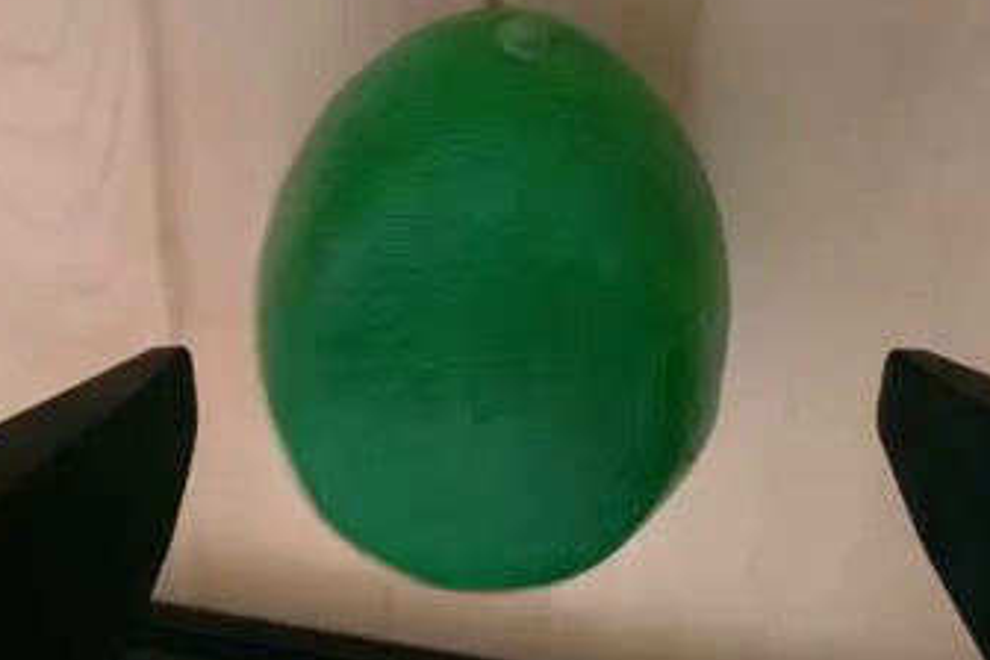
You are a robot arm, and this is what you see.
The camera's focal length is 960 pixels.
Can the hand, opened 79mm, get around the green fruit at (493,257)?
yes
